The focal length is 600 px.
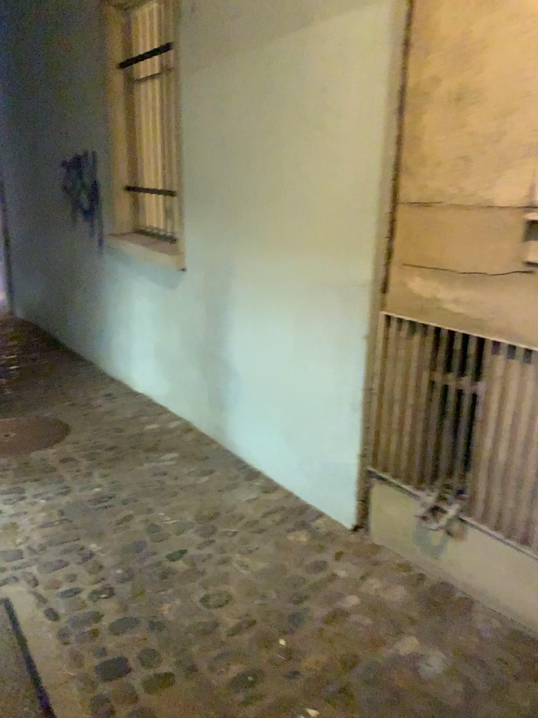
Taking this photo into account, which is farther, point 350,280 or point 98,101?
point 98,101

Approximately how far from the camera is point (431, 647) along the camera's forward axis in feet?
5.75

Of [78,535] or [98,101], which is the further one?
[98,101]

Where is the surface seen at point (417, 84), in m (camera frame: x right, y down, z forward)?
(0.47, -0.83, 1.86)

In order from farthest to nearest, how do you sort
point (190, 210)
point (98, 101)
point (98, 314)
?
point (98, 314)
point (98, 101)
point (190, 210)

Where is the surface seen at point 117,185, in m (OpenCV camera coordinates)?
(-1.11, -1.23, 4.42)

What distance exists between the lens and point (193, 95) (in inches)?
122

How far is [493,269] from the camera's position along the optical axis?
1.75m

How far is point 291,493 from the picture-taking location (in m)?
2.71

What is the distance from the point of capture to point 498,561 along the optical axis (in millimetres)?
1851

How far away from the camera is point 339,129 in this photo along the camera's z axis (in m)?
2.11

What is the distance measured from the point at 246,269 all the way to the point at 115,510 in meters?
1.25

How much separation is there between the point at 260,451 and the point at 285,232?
1083mm

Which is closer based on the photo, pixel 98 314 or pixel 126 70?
pixel 126 70

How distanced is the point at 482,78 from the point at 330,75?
61 cm

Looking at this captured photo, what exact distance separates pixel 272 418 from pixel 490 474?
1166 millimetres

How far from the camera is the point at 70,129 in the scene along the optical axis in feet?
16.2

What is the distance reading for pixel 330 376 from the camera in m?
2.36

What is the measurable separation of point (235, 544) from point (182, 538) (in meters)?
0.22

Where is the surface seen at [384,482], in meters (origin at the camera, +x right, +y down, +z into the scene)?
(0.44, 0.49, 2.24)

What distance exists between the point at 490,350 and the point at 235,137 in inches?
63.4

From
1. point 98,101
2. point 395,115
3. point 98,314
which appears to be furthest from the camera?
point 98,314

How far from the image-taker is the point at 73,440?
11.4 ft
